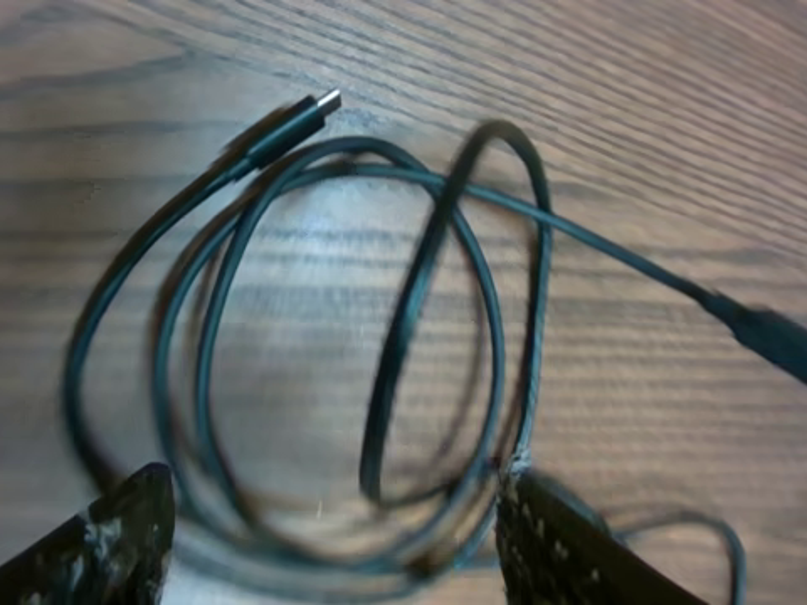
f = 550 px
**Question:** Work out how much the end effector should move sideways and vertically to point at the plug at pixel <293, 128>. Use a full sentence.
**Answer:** Depth aside, aligning with the plug at pixel <293, 128> needs a move of 0.014 metres left and 0.048 metres up.

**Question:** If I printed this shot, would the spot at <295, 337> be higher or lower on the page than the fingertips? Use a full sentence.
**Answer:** The spot at <295, 337> is higher in the shot.

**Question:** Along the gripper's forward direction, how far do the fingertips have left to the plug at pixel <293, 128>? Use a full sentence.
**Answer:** Projected onto the approach axis, the distance from the fingertips to the plug at pixel <293, 128> comes to 0.091 metres.

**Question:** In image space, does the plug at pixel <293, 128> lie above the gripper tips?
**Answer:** Yes.

